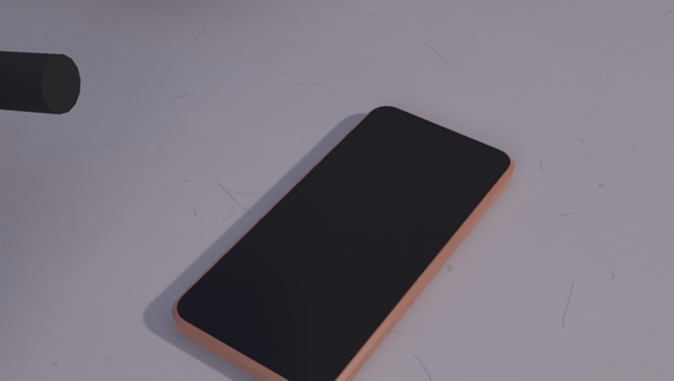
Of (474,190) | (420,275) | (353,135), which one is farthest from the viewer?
(353,135)

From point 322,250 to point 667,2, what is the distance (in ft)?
0.823

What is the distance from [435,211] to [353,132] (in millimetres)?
58

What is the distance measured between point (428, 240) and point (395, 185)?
0.033m

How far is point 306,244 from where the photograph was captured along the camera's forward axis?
0.374 m

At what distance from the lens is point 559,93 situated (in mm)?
451

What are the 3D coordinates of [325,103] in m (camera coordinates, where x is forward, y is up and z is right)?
(0.448, 0.040, -0.005)

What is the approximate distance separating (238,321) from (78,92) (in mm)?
105

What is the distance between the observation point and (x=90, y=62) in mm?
474

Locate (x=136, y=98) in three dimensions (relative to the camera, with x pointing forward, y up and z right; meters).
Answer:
(0.453, 0.043, -0.093)

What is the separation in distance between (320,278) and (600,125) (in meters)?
0.156

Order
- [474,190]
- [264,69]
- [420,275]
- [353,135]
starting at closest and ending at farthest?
[420,275]
[474,190]
[353,135]
[264,69]

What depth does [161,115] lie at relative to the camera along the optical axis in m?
0.444

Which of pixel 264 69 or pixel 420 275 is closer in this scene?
pixel 420 275

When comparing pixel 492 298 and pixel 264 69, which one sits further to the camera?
pixel 264 69

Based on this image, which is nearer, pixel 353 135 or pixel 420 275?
pixel 420 275

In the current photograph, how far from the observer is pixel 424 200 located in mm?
390

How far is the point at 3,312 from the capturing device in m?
0.362

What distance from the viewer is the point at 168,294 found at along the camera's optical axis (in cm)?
36.7

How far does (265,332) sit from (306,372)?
23 millimetres

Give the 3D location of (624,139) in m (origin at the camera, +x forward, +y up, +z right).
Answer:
(0.427, 0.022, 0.126)

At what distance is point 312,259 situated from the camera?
36.8 centimetres

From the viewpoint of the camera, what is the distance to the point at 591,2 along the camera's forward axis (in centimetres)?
50.5
